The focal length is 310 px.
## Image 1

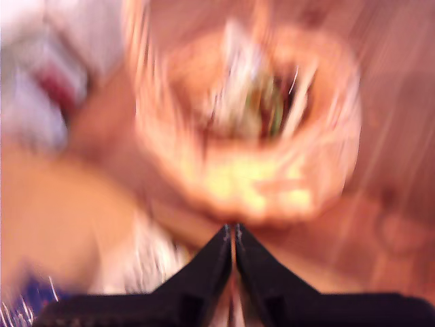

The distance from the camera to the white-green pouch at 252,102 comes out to 0.331 m.
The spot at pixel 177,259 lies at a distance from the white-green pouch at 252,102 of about 0.178 m.
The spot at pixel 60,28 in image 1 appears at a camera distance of 0.486 m.
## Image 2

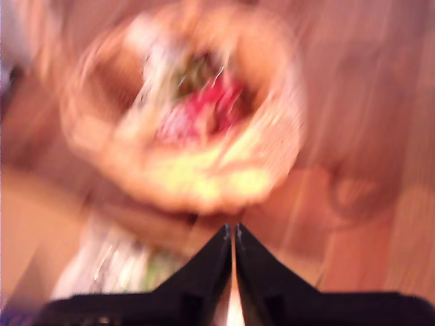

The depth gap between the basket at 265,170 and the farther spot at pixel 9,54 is 0.217 m.
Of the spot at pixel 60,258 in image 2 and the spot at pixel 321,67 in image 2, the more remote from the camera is the spot at pixel 321,67 in image 2.
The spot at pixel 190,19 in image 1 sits 0.609 m from the camera.
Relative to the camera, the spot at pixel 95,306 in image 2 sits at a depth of 0.055 m.
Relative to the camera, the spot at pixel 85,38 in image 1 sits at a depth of 0.517 m.
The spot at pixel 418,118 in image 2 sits 0.342 m from the camera.
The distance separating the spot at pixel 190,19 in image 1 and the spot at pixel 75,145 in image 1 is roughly 0.328 m.
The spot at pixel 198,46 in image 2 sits 0.310 m from the camera.
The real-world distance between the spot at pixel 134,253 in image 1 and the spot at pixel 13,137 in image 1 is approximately 0.300 m.
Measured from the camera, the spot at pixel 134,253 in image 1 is 0.289 m away.
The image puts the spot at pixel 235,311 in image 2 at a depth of 0.277 m.
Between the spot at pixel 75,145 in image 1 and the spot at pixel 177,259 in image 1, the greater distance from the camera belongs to the spot at pixel 75,145 in image 1.
